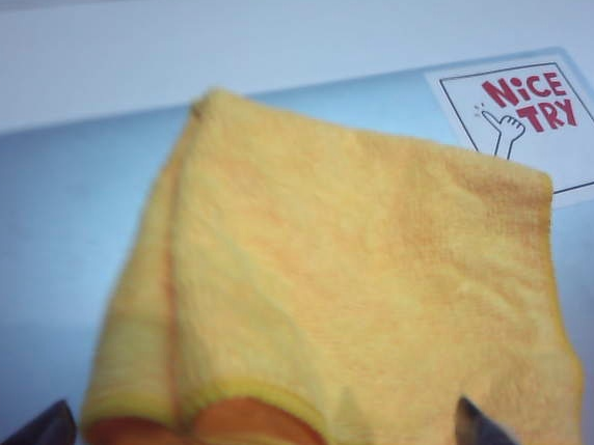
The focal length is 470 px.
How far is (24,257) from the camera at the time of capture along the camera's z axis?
0.579 feet

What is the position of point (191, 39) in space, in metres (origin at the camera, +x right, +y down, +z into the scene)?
(-0.057, -0.099, 0.259)

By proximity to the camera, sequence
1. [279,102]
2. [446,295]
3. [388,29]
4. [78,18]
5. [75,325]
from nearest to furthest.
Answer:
[75,325], [446,295], [279,102], [78,18], [388,29]

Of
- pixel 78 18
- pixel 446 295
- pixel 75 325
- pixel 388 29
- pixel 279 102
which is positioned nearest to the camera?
pixel 75 325

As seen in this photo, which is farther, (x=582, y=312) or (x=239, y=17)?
(x=239, y=17)

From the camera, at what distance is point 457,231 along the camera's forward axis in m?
0.20

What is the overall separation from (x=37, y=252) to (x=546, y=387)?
0.20 m

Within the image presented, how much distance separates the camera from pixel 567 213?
219 mm

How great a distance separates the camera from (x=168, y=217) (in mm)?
187

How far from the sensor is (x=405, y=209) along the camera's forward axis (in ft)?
0.67

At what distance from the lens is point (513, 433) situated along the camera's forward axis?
0.17m

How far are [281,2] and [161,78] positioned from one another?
0.296 ft

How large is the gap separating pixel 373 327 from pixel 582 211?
0.400 feet

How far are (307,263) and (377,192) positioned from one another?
0.05 meters

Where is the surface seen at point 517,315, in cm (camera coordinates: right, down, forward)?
(9.0, 3.8, 19.0)

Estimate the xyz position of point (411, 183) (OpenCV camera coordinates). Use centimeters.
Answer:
(5.1, -1.8, 20.8)

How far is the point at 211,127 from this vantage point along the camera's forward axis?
20.8cm

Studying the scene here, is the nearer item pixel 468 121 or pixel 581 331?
pixel 581 331

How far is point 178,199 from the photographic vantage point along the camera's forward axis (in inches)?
7.42

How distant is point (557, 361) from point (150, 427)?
0.505ft

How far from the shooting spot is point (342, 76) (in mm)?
260

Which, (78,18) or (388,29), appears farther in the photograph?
(388,29)

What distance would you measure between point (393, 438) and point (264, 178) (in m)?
0.11
